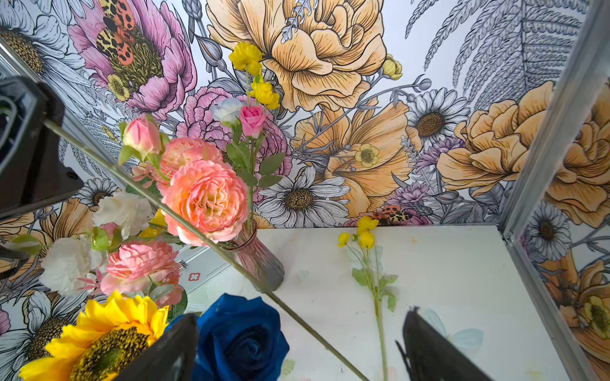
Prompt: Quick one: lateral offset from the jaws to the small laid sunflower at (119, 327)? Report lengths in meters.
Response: 0.14 m left, more or less.

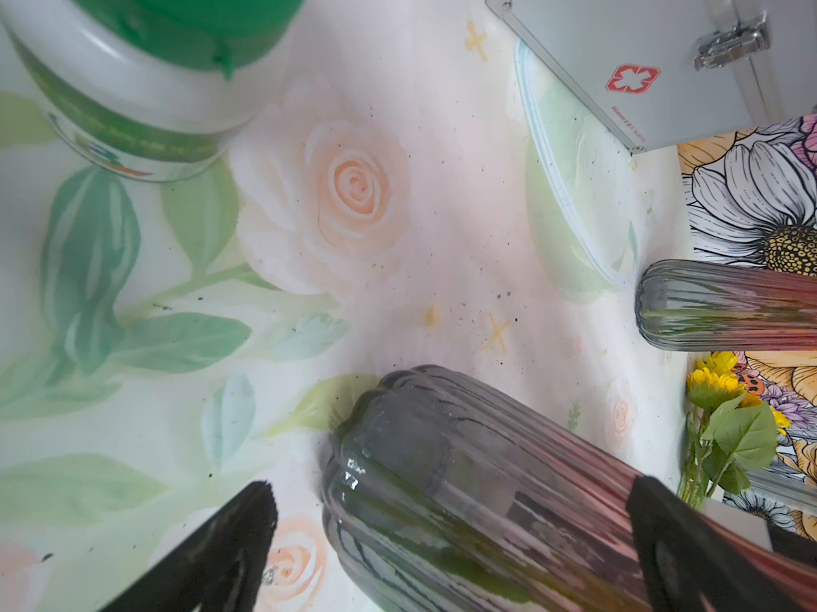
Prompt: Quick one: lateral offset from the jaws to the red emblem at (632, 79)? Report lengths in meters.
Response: 0.14 m right, more or less.

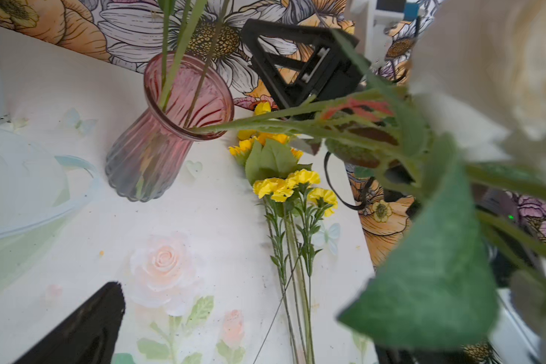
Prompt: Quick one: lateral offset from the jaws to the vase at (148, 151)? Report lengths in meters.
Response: 0.11 m left, more or less.

